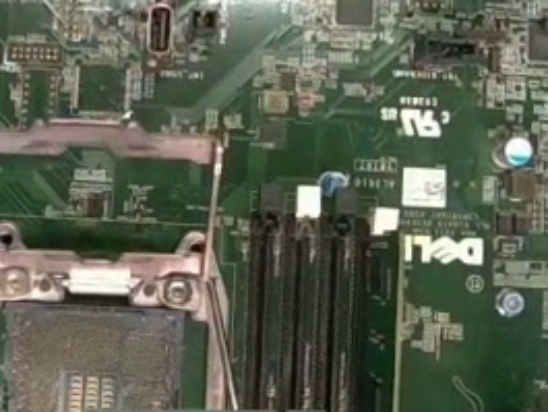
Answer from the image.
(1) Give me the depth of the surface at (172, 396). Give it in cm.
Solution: 23.4 cm.
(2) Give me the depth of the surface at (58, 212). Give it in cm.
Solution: 23.6 cm.
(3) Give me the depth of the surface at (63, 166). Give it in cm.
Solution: 23.6 cm.
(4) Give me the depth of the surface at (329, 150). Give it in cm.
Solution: 24.9 cm.
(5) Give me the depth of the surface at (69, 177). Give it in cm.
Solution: 23.7 cm.
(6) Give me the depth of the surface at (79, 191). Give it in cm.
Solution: 23.7 cm.
